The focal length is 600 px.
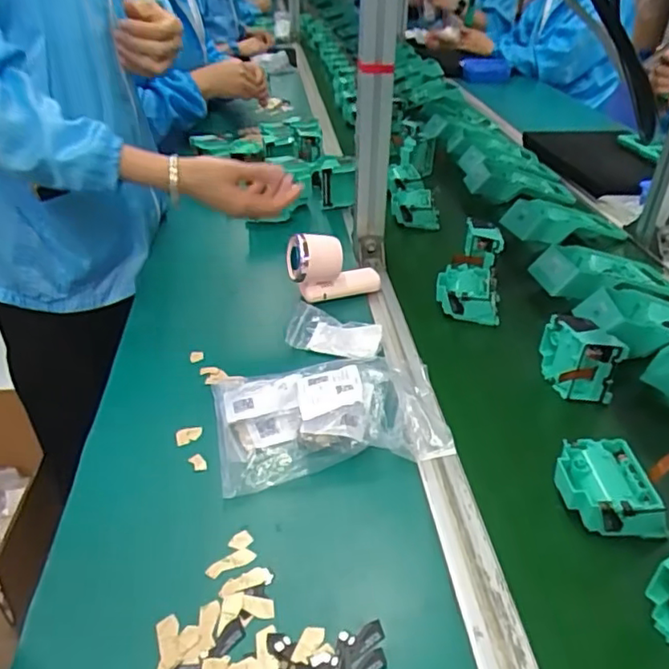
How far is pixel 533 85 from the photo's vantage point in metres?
2.050

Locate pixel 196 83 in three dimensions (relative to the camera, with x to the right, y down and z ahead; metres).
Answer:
(-0.294, -0.538, 1.282)

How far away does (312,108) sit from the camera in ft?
5.961

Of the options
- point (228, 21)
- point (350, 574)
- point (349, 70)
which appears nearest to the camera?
point (350, 574)

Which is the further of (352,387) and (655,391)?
(655,391)

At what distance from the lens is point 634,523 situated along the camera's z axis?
1.545 ft

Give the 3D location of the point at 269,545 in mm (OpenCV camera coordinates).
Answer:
(-50, 165, 466)

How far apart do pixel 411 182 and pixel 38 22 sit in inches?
24.34

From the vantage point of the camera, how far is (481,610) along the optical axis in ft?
1.376

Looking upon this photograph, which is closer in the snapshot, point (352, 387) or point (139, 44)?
point (352, 387)

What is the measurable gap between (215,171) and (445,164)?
2.342 feet

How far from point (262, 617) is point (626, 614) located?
0.270m

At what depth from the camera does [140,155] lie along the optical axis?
643 mm

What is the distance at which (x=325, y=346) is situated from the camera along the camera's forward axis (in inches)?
26.42

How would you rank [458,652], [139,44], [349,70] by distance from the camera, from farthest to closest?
1. [349,70]
2. [139,44]
3. [458,652]

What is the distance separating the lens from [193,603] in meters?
0.428

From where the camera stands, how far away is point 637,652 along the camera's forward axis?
43.0 cm

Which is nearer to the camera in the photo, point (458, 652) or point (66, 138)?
point (458, 652)

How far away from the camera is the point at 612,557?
1.550 ft

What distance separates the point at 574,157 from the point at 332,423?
974mm

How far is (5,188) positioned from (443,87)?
1319 millimetres

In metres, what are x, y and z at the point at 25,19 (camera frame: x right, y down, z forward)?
(-0.348, -0.354, 0.673)

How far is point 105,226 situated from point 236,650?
56.2 centimetres
